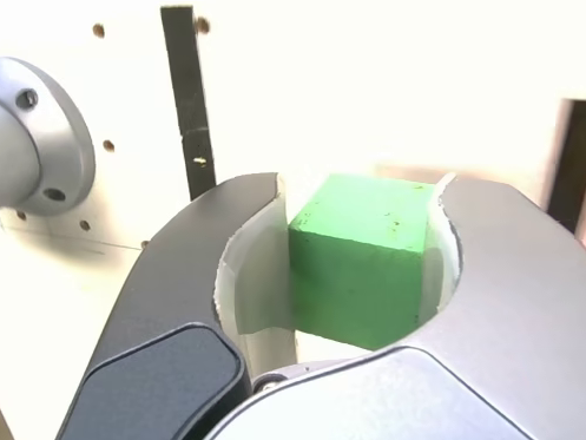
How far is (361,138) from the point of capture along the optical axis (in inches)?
8.99

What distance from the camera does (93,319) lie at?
0.364 metres

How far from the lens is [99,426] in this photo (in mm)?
62

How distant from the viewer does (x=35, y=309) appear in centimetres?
38.4

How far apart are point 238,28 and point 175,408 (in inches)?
7.90

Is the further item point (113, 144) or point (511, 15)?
point (113, 144)

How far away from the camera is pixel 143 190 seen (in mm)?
288

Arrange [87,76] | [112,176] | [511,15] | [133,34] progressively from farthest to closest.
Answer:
[112,176] → [87,76] → [133,34] → [511,15]

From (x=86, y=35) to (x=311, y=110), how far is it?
0.441 feet

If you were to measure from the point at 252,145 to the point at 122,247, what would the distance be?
0.132 m

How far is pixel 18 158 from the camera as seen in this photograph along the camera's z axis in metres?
0.260

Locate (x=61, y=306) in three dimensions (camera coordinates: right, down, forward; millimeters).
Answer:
(-188, 70, 371)

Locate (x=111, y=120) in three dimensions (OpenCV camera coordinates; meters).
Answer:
(-0.108, -0.059, 0.272)

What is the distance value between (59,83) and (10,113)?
3.3 cm

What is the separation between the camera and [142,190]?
0.289 metres

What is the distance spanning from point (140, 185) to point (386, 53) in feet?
0.551

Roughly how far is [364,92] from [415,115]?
0.085 ft

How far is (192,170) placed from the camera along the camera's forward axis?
0.885 ft

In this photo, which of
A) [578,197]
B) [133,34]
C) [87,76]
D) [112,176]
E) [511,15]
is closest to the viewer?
[511,15]

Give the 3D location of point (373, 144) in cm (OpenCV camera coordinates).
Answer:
(4.0, -3.7, 22.8)

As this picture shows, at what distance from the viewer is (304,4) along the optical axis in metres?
0.209

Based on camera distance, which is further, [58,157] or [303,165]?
[58,157]

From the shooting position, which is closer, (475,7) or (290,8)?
(475,7)
